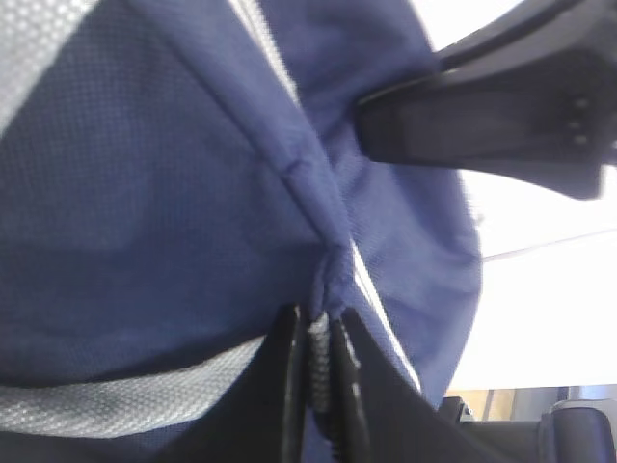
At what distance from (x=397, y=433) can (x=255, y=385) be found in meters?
0.03

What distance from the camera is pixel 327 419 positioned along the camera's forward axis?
10.2 cm

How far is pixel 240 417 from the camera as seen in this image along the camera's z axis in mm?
71

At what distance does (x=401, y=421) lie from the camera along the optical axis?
0.07 meters

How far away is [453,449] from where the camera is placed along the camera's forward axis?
0.06 m

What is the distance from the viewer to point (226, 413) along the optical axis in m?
0.07

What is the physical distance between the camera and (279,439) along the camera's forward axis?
0.213ft

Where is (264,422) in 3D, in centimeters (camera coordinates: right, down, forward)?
(-0.6, 3.0, 6.9)

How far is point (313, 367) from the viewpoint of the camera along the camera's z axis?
0.327ft

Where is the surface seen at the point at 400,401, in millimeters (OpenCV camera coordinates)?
(15, 30, 76)

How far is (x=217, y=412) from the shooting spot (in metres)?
0.07

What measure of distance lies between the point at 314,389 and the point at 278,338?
0.56 inches

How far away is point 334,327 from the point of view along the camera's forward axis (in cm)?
10.3

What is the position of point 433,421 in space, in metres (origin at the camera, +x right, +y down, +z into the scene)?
(0.018, 0.030, 0.071)
